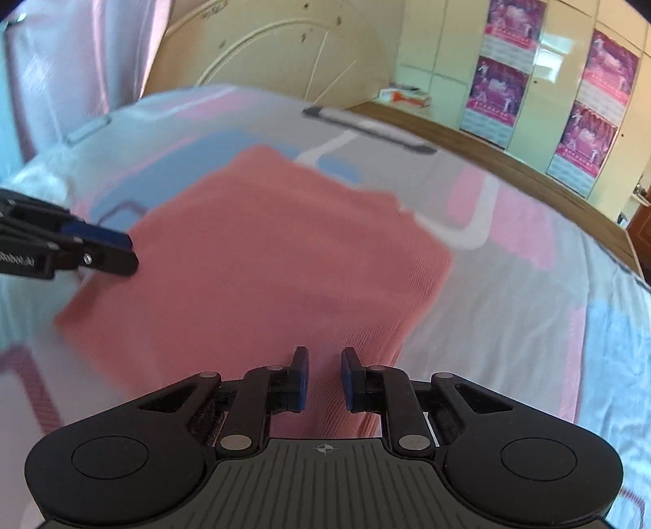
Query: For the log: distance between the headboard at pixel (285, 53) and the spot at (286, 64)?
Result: 5.5 cm
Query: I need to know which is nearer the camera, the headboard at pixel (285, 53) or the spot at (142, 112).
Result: the spot at (142, 112)
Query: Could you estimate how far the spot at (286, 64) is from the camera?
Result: 103.6 cm
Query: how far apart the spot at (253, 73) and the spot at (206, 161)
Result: 88.5 cm
